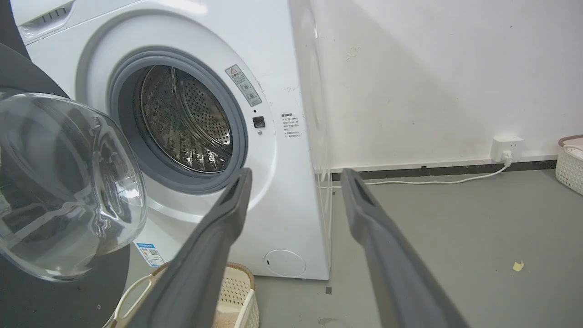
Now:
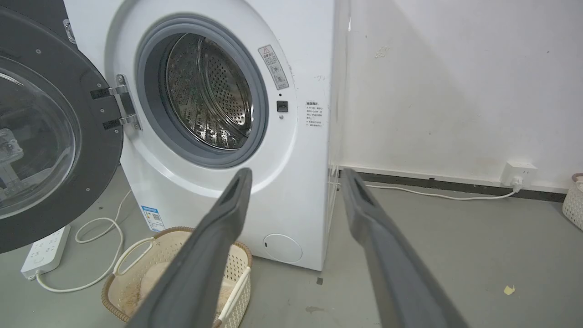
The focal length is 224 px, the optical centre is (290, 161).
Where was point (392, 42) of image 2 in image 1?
[361, 41]
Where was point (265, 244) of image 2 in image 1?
[267, 262]
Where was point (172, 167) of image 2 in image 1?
[161, 199]
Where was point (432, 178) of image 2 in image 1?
[424, 166]
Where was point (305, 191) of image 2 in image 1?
[296, 202]
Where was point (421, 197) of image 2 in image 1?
[417, 186]
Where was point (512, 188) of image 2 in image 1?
[503, 163]
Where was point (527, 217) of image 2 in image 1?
[523, 189]
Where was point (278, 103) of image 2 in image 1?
[255, 119]
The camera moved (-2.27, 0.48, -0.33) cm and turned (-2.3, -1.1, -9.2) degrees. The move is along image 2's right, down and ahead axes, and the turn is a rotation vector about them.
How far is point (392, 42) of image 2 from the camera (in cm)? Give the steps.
In image 1: (361, 41)
Lens distortion: small
With the camera's turn undone = (361, 41) rotated by (2.3, 1.1, 9.2) degrees = (387, 42)
Parallax in x = 387 - 392 = -5 px, too small to triangulate
Depth ≈ 76.8 cm
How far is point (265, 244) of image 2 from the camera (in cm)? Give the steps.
In image 1: (267, 262)
Lens distortion: small
With the camera's turn undone = (267, 262) rotated by (2.3, 1.1, 9.2) degrees = (257, 247)
Parallax in x = 257 - 265 = -8 px, too small to triangulate
Depth ≈ 62.6 cm
